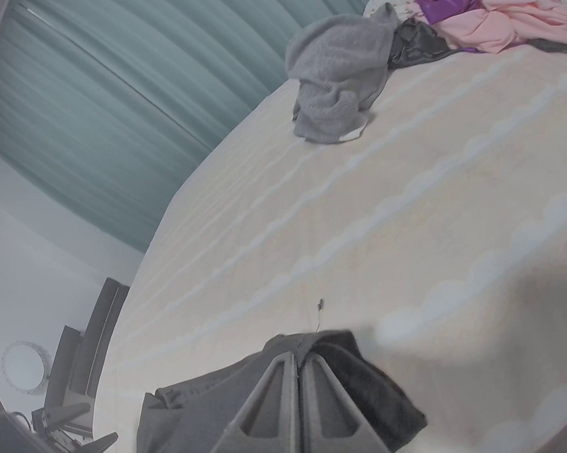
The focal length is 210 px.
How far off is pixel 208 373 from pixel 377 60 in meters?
0.440

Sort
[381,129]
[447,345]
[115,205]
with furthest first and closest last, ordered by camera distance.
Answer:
[115,205] → [381,129] → [447,345]

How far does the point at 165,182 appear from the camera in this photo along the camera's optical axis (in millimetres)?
1699

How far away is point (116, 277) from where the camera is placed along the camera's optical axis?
1.912 m

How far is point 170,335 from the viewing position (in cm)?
28.6

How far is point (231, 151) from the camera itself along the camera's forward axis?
71.9 centimetres

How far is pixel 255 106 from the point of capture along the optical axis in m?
1.329

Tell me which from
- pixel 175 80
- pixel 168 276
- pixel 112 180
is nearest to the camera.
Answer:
pixel 168 276

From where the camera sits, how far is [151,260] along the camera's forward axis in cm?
72.6

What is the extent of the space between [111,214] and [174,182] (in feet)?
3.006

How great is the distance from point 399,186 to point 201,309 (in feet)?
0.872

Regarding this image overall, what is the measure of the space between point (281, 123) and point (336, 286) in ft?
1.446

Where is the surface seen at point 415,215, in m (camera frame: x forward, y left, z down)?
(0.128, -0.089, -0.009)

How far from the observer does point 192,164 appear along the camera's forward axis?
1.604m

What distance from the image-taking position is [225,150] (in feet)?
2.747

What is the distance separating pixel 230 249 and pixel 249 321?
12.6cm

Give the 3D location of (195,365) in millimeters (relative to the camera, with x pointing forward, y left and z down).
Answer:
(201, 103, 156)

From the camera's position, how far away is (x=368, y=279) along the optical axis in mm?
127

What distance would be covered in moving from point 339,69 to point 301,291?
0.854 feet

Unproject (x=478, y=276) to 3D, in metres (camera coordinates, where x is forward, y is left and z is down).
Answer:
(0.082, -0.101, 0.023)

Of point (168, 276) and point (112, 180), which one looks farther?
point (112, 180)

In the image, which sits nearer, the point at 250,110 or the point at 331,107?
the point at 331,107

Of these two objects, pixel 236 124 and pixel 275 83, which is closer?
pixel 275 83
